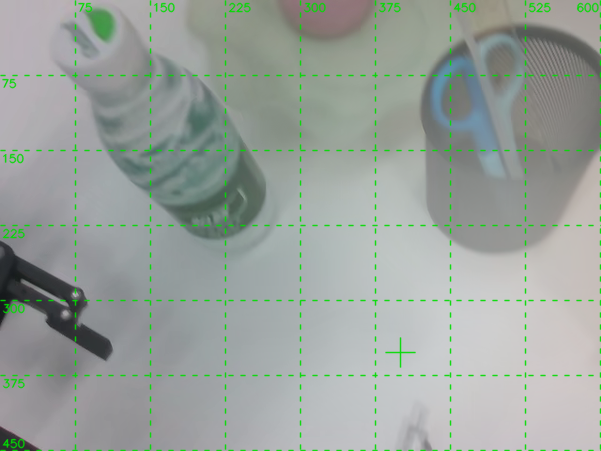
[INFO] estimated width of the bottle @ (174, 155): 5.7 cm
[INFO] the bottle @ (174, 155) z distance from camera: 26.5 cm
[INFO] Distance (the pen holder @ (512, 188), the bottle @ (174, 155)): 15.4 cm
